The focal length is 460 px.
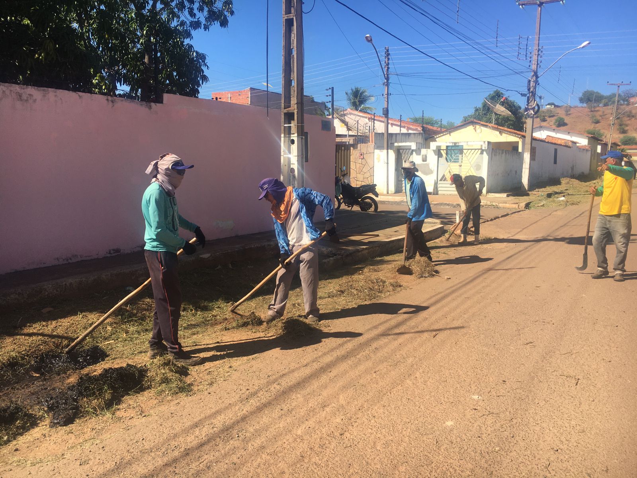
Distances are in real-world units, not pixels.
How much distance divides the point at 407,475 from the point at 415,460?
153mm

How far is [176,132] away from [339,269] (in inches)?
147

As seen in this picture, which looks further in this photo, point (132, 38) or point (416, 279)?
point (132, 38)

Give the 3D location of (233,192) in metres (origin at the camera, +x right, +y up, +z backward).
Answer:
(-1.71, 0.93, -9.34)

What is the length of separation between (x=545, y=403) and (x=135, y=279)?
17.4 ft

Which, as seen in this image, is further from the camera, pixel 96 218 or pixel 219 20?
pixel 219 20

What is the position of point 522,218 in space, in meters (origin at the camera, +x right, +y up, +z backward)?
(6.81, 0.70, -15.52)

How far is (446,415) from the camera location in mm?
3305

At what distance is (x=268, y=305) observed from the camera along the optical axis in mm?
6219

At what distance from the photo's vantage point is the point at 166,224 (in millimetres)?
4215

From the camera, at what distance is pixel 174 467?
2814 mm

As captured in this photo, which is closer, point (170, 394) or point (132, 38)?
point (170, 394)

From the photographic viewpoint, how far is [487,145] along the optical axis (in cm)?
2214

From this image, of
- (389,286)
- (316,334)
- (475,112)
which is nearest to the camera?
(316,334)

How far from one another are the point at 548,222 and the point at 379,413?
13.0 meters

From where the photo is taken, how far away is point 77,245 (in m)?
6.91

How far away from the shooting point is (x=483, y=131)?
28844mm

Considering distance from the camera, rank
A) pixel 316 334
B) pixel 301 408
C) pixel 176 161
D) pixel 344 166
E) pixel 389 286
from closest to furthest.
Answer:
1. pixel 301 408
2. pixel 176 161
3. pixel 316 334
4. pixel 389 286
5. pixel 344 166

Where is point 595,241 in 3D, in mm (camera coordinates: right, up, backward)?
(4279, -40, -7168)

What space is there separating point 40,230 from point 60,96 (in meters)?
1.91

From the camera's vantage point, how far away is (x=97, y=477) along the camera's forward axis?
2734 millimetres

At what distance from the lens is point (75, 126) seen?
676 cm

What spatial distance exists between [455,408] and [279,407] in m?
1.30
